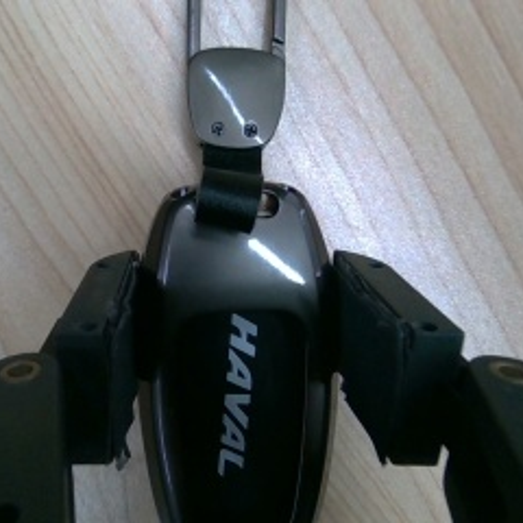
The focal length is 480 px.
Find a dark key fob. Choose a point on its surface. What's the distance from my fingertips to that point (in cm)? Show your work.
Where the fingertips would meet: pixel (232, 288), depth ≈ 11.2 cm
Dark key fob: pixel (236, 369), depth ≈ 8.3 cm
Forward = object depth - fingertip depth = 8.3 - 11.2 = -2.9 cm
Right of the fingertips ≈ -0.2 cm
Down from the fingertips ≈ 1.2 cm
Distance = √(forward² + right² + down²) = √((-2.9)² + (-0.2)² + 1.2²) = 3.1 cm
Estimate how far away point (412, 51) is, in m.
0.108
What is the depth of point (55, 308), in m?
0.112
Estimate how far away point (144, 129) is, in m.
0.109
